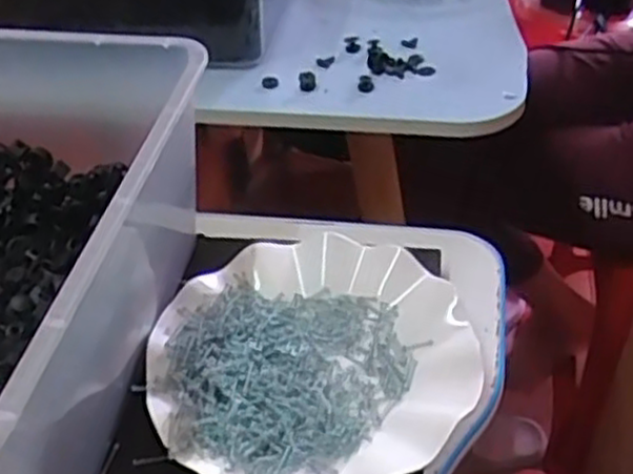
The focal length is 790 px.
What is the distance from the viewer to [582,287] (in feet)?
4.21

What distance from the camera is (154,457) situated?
1.419 ft

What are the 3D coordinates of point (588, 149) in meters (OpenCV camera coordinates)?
(0.293, -0.094, 0.836)

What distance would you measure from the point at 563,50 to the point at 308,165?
21.44 inches

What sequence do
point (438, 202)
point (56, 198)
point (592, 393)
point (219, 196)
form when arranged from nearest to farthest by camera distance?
point (56, 198) → point (438, 202) → point (592, 393) → point (219, 196)

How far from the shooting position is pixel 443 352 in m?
0.46

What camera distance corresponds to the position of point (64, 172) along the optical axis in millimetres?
554

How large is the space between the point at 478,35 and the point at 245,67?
200 millimetres

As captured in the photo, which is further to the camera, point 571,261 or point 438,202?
point 571,261

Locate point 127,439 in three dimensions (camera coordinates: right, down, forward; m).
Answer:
(-0.103, 0.111, 0.444)

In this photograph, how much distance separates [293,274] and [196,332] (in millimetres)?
76

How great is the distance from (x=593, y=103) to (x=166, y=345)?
586mm

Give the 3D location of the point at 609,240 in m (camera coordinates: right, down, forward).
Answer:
(0.322, 0.004, 0.853)

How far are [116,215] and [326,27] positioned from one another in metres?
0.38

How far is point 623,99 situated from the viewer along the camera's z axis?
0.83m

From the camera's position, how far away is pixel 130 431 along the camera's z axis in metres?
0.44

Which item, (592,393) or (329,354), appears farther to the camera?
(592,393)

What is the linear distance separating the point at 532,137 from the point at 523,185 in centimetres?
5.3

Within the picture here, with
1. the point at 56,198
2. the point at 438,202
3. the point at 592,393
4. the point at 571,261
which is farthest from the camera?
the point at 571,261

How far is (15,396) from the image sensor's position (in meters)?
0.30

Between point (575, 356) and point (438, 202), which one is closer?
point (438, 202)

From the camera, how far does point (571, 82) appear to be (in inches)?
33.79

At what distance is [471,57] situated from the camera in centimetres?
62.7
